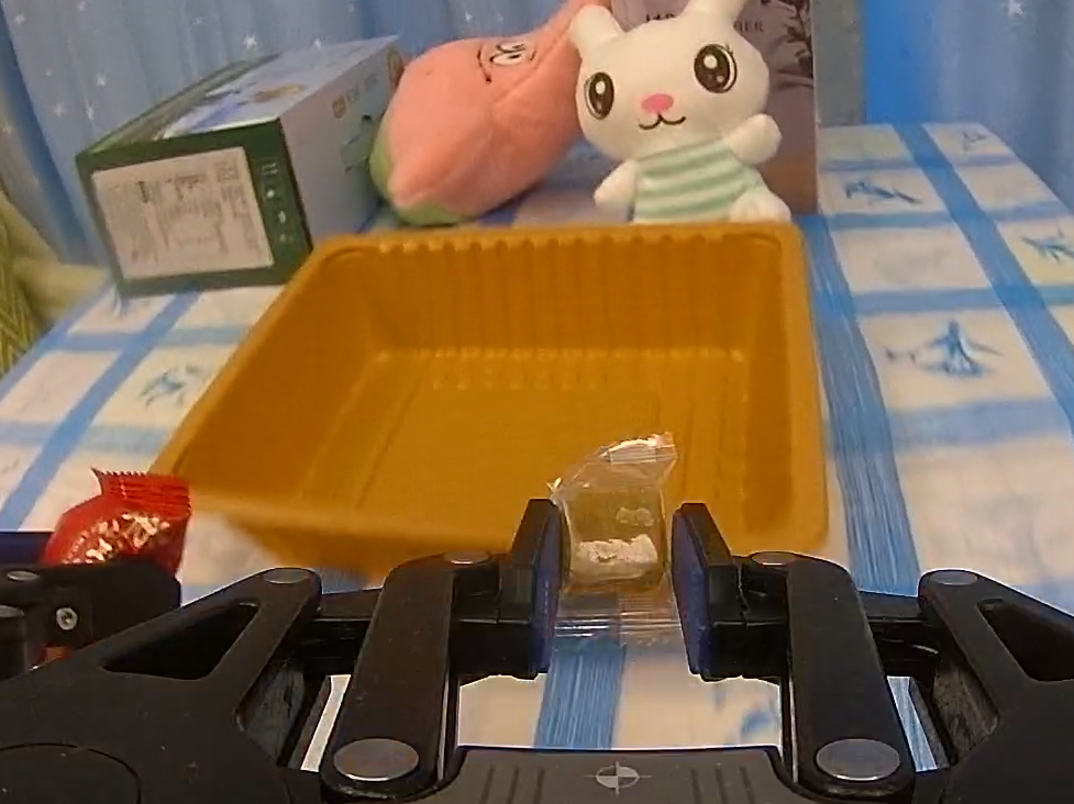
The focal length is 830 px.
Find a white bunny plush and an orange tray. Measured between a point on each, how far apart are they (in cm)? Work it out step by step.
White bunny plush: pixel (670, 93), depth ≈ 47.5 cm
Orange tray: pixel (419, 381), depth ≈ 45.0 cm
Difference in the image plane ≈ 22.0 cm
Depth difference = 47.5 − 45.0 = 2.5 cm
Straight-line distance = √(difference in the image plane² + depth difference²) = √(22.0² + 2.5²) = 22.1 cm
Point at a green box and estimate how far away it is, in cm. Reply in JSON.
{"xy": [230, 178], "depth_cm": 53.7}
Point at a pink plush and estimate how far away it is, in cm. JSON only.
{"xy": [480, 113], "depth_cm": 57.5}
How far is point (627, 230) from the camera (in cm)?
42.8
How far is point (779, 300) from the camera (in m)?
0.37
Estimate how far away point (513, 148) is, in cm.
59.0
